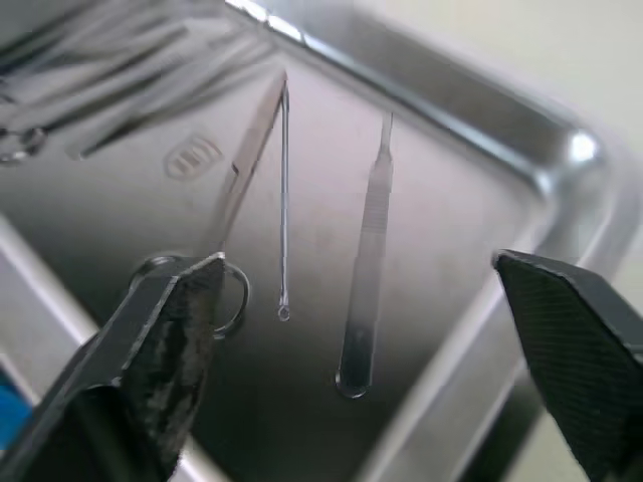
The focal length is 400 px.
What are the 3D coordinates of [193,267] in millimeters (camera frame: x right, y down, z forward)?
(-26, 6, 79)

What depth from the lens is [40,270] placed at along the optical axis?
135 mm

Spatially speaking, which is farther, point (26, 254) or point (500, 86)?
point (500, 86)

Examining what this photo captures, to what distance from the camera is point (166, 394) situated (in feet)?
0.21

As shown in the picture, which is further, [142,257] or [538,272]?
[142,257]

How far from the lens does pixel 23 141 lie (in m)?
0.17

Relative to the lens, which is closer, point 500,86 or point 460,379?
point 460,379

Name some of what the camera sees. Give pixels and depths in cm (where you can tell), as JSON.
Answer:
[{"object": "thin probe", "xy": [284, 202]}, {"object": "flat handle", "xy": [364, 271], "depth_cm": 14.2}]

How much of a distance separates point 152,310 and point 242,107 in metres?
0.14

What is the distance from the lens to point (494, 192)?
6.25 inches

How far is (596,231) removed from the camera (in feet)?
0.46

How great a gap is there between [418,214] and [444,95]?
2.55 inches

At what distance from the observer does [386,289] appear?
13.8cm

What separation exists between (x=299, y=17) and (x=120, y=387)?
20.4 centimetres

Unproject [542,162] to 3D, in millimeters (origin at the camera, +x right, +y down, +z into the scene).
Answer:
(90, -31, 162)

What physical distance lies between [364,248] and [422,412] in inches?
2.31

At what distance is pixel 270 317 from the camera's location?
0.430ft

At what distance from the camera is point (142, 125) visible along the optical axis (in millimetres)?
177
